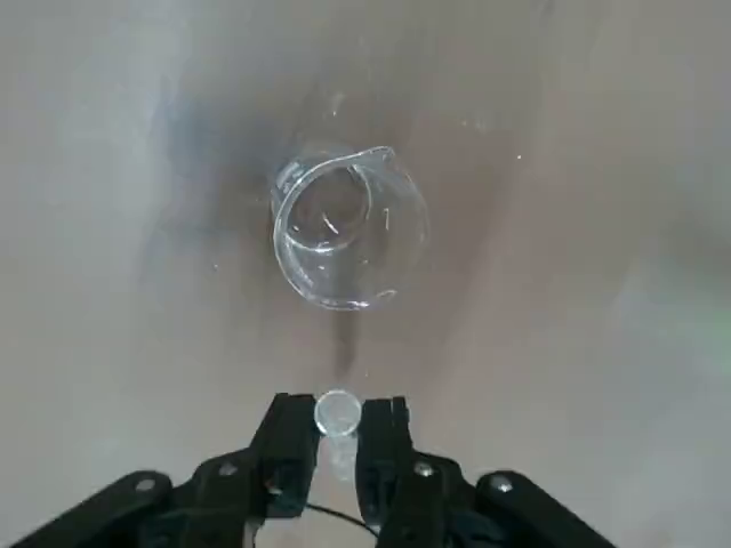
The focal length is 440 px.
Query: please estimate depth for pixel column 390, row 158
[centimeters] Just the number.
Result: 30.5
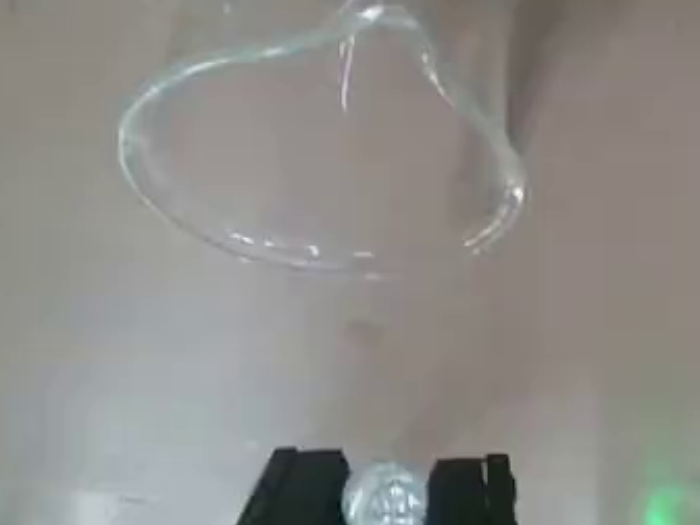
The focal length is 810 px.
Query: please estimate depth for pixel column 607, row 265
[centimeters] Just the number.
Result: 37.2
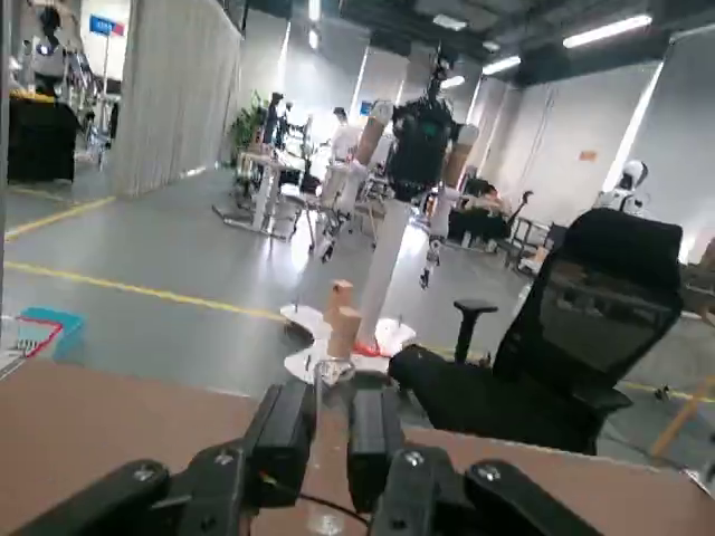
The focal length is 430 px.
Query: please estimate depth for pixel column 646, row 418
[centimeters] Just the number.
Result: 268.8
